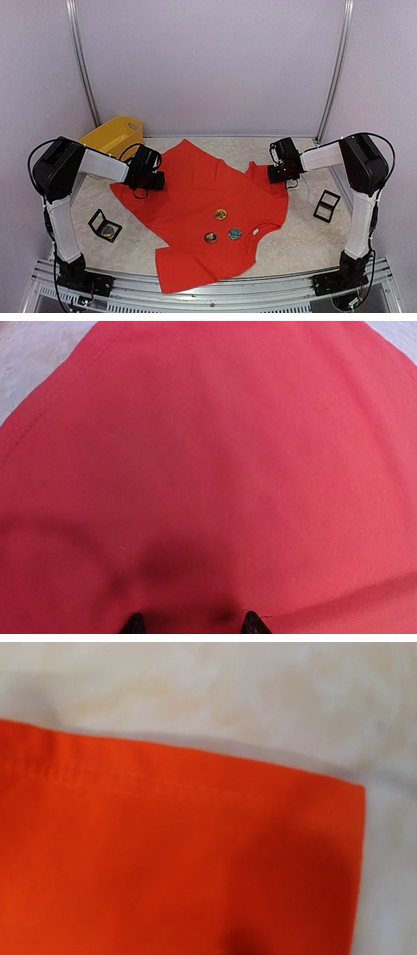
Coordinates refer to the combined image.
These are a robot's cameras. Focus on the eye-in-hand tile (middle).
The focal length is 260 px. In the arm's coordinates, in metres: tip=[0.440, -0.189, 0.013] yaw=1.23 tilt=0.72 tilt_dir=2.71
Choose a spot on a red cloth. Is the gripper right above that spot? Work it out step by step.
Red cloth: pixel (190, 467)
Where the gripper would land: (193, 623)
Offset right in the image ≈ 0.000 m
Offset up in the image ≈ 0.066 m
Image right, in the arm's axes = (cos(yaw), sin(yaw)) = (cos(1.23), sin(1.23)) = (0.334, 0.942)
Image up, in the arm's axes = (-sin(yaw), cos(yaw)) = (-0.942, 0.334)
Move = offset right · image right + offset up · image up = 0.000 · (0.334, 0.942) + 0.066 · (-0.942, 0.334) = (-0.062, 0.022) m
Goal = tip + move = (0.440, -0.189) + (-0.062, 0.022) = (0.378, -0.167) m
Length of the move = √((-0.062)² + 0.022²) = 0.066 m
Lined up (within 0.02 m)? 0.066 ≥ 0.02, so no
